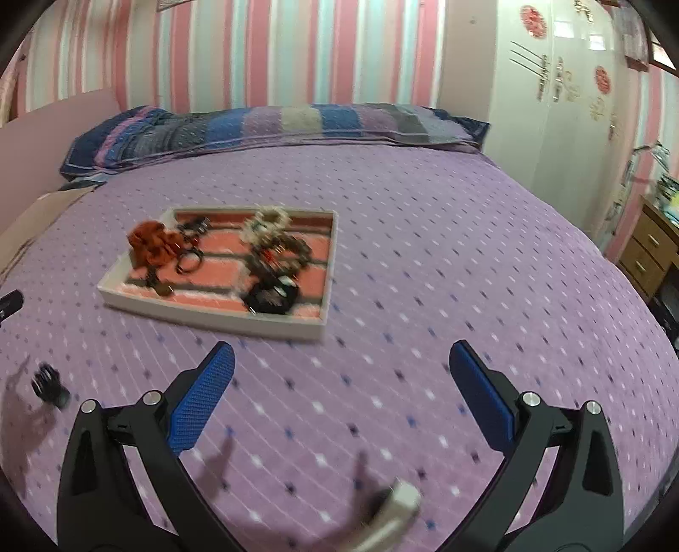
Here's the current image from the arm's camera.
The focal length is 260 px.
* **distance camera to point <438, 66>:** 126.3 cm.
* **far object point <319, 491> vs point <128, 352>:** Point <128, 352>.
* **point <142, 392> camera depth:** 19.1 cm.
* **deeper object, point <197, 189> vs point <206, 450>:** Point <197, 189>.
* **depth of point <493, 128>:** 100.5 cm.
